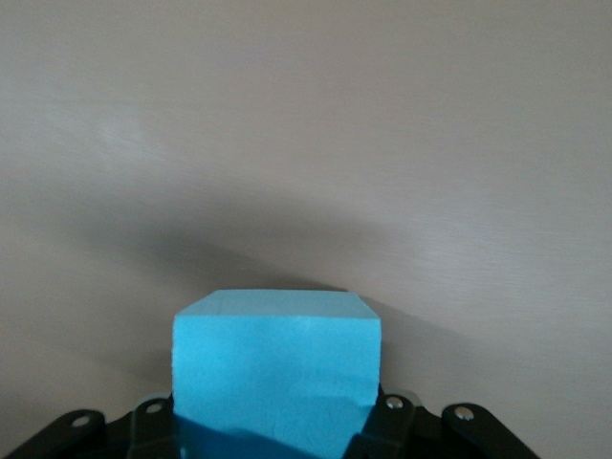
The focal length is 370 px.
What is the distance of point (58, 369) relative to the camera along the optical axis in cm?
18.5

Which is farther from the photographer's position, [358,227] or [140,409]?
[358,227]

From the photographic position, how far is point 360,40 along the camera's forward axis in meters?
0.18

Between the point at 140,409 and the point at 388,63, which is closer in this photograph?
the point at 140,409

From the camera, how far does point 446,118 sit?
172mm

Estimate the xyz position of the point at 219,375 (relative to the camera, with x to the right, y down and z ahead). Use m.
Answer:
(-0.026, 0.042, 0.108)

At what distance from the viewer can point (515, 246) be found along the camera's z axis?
16.7 centimetres

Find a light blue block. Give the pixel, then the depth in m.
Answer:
(277, 378), 0.108 m

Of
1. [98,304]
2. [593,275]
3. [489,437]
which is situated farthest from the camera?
[98,304]

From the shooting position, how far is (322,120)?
0.18 metres

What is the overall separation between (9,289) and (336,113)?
0.19 m

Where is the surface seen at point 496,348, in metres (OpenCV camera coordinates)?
(0.085, 0.053, 0.165)

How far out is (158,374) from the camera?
0.18 meters

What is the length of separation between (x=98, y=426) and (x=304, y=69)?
165mm

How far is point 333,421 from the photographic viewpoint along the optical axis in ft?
0.36

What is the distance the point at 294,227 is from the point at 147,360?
97 mm

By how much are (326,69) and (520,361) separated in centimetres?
16.2

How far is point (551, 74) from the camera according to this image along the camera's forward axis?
168mm
